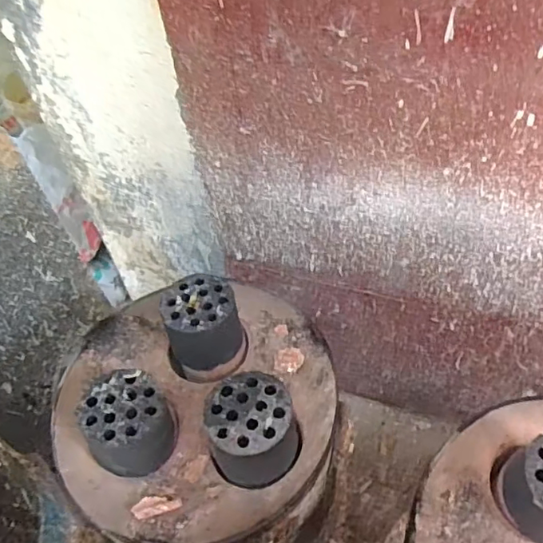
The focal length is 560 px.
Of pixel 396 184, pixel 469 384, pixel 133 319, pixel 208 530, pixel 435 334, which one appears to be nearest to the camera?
pixel 208 530

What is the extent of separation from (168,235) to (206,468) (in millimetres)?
674

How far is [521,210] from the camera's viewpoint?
2.783 ft

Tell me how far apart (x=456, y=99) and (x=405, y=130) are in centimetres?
8.8

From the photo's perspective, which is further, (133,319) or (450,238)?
(450,238)

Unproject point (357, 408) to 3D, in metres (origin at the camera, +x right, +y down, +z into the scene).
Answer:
(0.238, 0.380, 1.546)

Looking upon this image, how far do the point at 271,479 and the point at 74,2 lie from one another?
29.03 inches

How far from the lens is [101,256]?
1605mm

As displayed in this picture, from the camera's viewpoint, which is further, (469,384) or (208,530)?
(469,384)

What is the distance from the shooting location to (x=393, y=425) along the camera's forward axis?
1.512 meters

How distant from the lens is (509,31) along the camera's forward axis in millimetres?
649

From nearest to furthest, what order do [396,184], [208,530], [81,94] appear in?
[208,530] → [396,184] → [81,94]

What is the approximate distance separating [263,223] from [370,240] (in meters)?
0.212

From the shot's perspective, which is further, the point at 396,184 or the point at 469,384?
the point at 469,384

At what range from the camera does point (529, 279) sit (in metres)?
0.961

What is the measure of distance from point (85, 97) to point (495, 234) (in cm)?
75.4

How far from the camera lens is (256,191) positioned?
1.018 m

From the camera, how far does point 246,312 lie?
0.815m

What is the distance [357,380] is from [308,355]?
787 millimetres

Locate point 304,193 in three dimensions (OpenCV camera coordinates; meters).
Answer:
(0.059, -0.138, 0.983)

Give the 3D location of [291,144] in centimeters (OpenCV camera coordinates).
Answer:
(3.2, -20.7, 90.6)

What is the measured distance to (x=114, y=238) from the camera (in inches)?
52.74

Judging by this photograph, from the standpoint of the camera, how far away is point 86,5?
0.834 m
